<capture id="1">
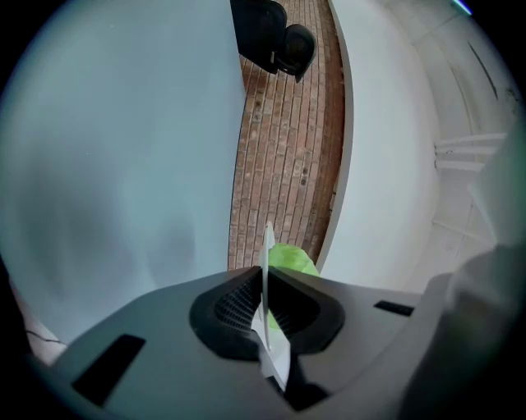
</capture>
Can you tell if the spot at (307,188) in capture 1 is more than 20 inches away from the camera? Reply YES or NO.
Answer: YES
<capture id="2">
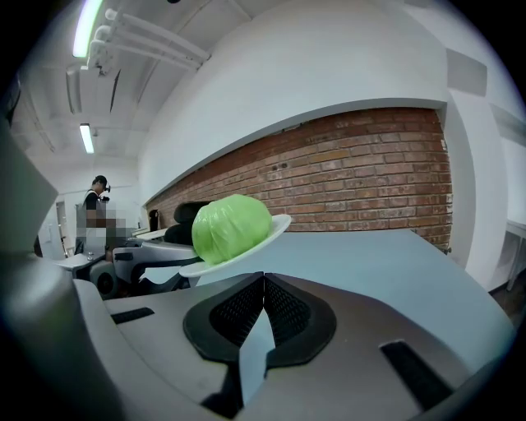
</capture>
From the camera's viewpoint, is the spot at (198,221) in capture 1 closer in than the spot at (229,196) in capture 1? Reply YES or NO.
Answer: YES
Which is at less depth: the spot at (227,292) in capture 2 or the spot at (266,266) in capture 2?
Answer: the spot at (227,292) in capture 2
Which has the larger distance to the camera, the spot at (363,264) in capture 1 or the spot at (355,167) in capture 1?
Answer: the spot at (363,264) in capture 1
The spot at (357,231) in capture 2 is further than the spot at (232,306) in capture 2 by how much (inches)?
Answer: ~20.6 inches
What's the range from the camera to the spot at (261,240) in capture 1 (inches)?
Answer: ~32.4 inches
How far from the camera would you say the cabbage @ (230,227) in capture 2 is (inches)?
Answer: ~4.0 inches
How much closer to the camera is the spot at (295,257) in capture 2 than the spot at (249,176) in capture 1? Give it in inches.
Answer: 10.5 inches
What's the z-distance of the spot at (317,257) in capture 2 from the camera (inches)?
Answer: ~17.0 inches
